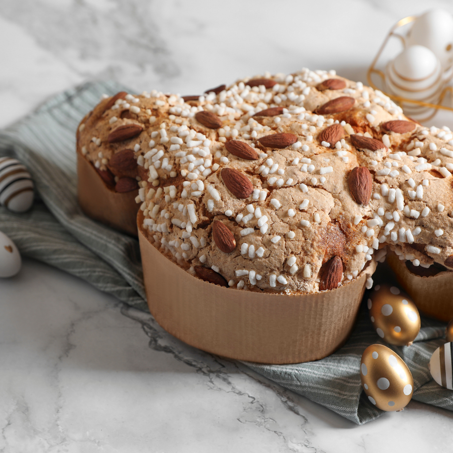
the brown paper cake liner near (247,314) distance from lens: 44.5 centimetres
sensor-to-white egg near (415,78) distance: 61.9 centimetres
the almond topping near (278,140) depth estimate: 46.6 centimetres
